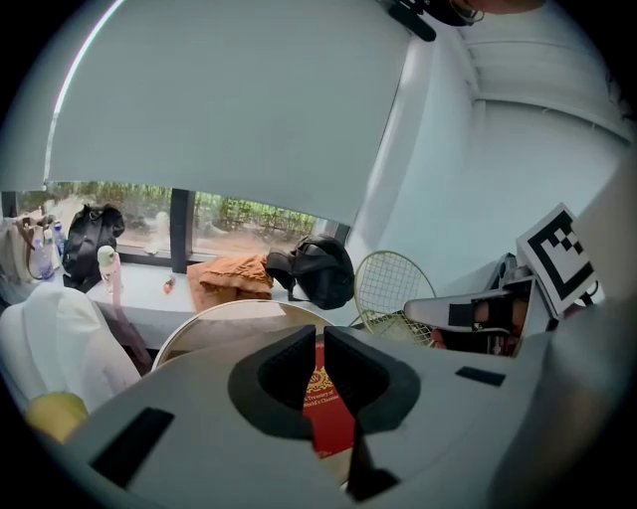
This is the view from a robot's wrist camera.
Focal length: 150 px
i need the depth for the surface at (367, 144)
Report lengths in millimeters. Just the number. 691
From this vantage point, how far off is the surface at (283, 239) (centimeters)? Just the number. 96.4
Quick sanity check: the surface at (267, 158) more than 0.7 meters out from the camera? nope
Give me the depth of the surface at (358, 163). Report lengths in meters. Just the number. 0.718
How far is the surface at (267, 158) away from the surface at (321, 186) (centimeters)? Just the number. 27.7
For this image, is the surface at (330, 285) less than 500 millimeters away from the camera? nope
